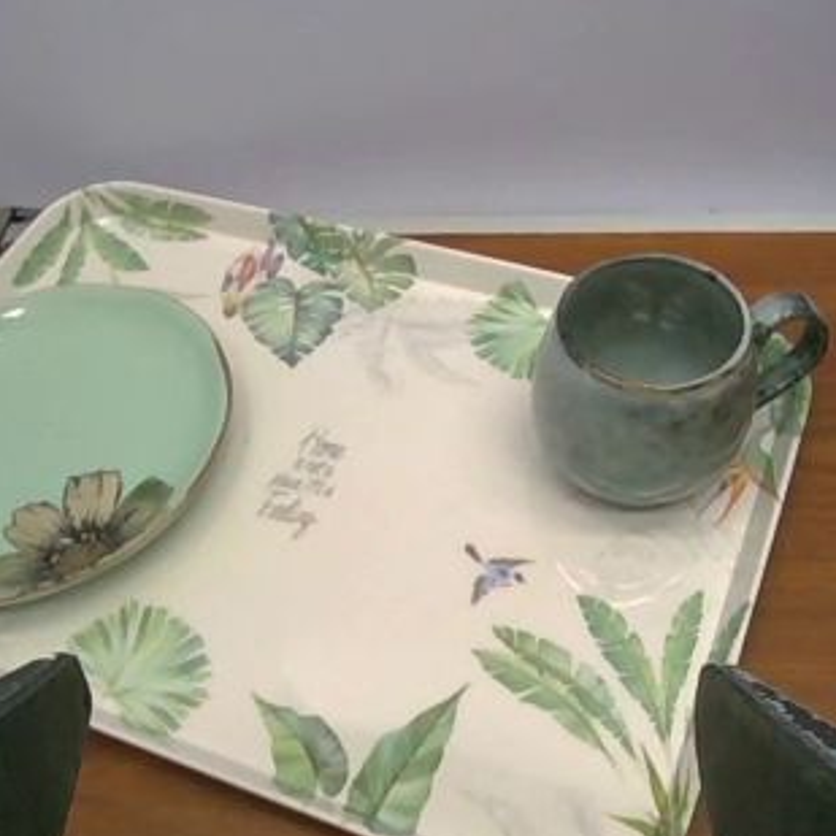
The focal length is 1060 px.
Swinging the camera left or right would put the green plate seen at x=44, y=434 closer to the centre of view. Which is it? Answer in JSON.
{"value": "left"}

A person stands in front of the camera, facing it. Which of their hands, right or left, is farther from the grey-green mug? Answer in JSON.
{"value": "right"}

